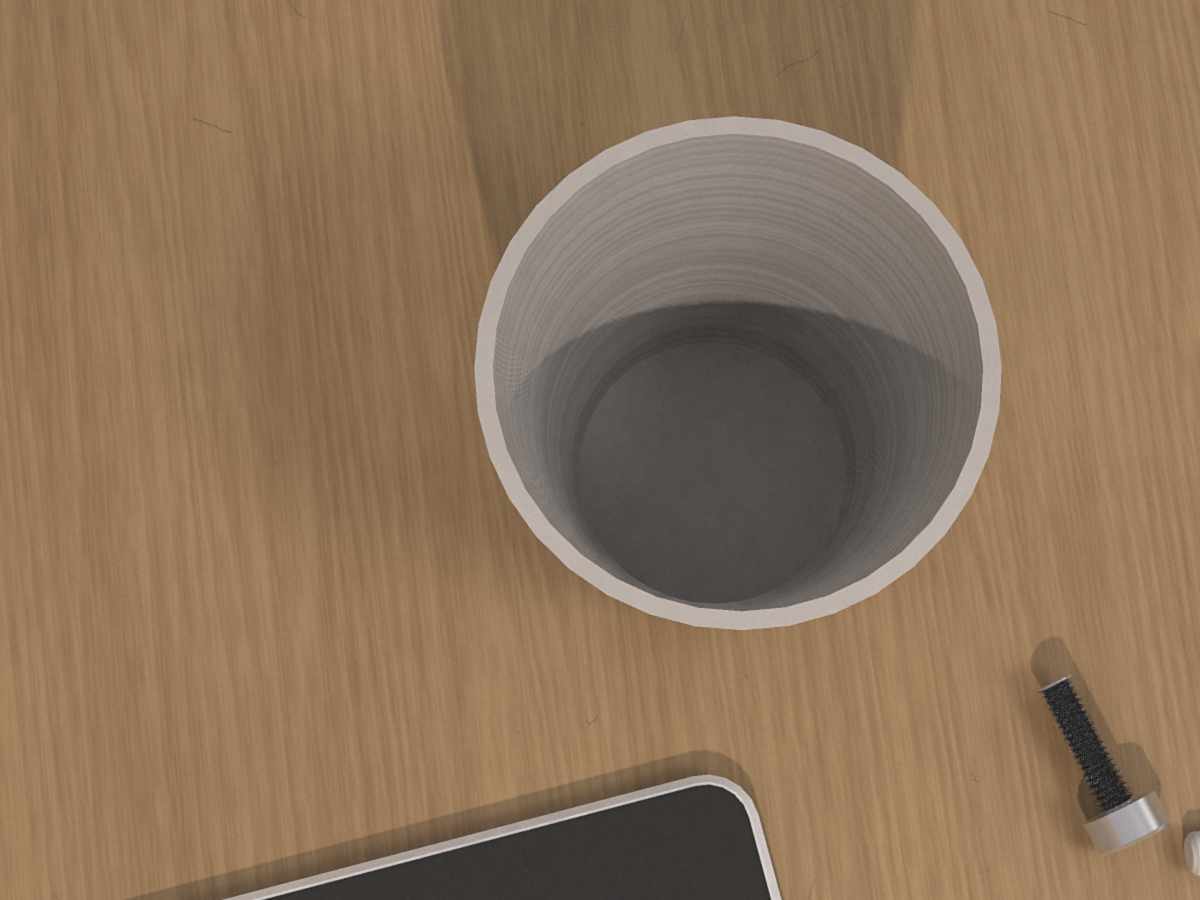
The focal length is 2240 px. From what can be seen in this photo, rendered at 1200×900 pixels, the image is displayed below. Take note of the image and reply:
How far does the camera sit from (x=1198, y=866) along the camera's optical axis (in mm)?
435

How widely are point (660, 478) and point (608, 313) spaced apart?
44mm

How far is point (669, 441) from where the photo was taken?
1.491 ft

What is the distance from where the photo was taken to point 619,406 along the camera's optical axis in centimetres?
45.6

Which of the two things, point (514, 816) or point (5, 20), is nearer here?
point (514, 816)

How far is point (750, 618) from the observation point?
1.168 feet

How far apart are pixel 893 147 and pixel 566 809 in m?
0.15

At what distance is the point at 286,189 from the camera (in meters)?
0.47

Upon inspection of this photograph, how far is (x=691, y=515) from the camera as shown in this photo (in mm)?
452

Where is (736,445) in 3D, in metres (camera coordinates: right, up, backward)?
(0.028, 0.001, -0.454)

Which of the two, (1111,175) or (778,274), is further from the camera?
(1111,175)

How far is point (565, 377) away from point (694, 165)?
59 millimetres

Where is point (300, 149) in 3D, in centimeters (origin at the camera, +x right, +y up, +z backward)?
(-6.3, 6.3, -47.1)

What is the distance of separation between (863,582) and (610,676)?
0.10m

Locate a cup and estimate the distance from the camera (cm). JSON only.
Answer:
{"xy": [738, 373], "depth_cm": 45.7}

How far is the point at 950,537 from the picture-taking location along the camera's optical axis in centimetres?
45.5

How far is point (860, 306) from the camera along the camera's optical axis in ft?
1.35

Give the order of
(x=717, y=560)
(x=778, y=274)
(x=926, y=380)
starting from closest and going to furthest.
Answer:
(x=926, y=380), (x=778, y=274), (x=717, y=560)
